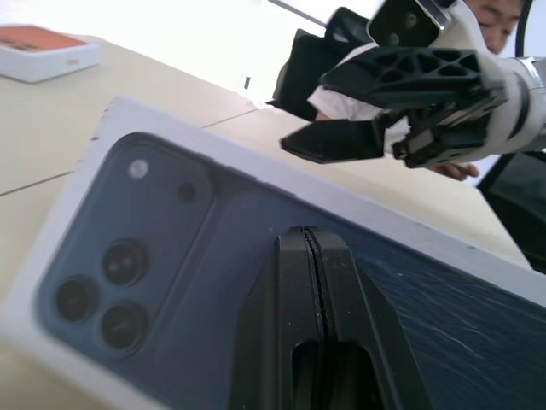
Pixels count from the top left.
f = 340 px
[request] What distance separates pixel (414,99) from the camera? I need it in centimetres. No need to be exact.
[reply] approx. 15cm
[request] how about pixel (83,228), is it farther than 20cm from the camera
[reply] no
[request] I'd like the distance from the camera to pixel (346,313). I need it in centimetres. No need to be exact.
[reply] approx. 6cm
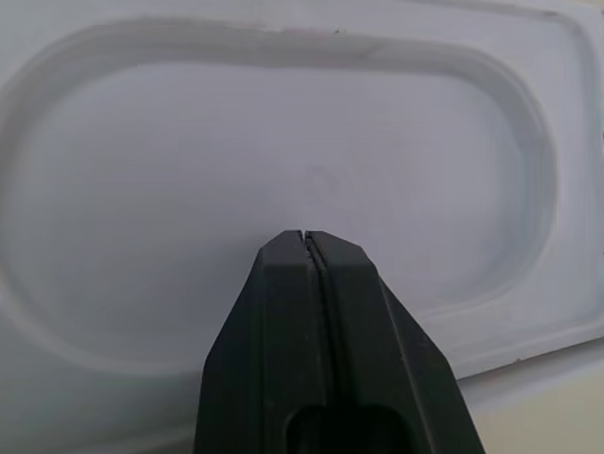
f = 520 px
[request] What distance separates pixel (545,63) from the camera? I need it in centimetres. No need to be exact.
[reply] approx. 14cm
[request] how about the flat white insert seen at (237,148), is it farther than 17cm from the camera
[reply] no
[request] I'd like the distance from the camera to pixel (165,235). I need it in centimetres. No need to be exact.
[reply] approx. 9cm
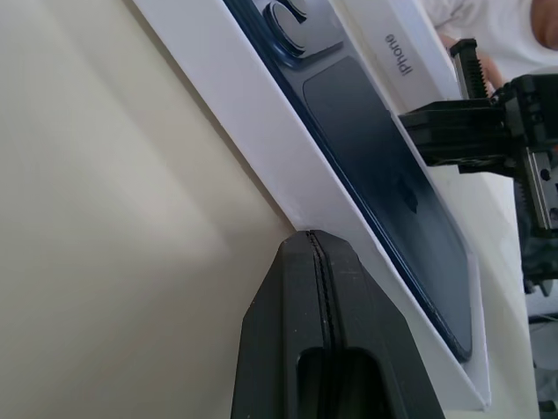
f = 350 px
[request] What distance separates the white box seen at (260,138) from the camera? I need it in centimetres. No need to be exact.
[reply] approx. 9cm
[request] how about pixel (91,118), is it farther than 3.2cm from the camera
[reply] yes
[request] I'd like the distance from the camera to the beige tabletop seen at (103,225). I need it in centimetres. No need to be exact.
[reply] approx. 7cm
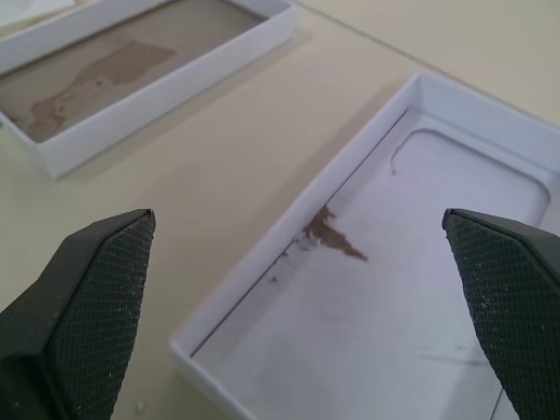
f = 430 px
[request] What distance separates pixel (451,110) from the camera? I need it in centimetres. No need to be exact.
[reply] approx. 23cm
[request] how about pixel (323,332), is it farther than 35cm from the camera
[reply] no
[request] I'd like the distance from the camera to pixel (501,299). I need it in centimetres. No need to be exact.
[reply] approx. 8cm
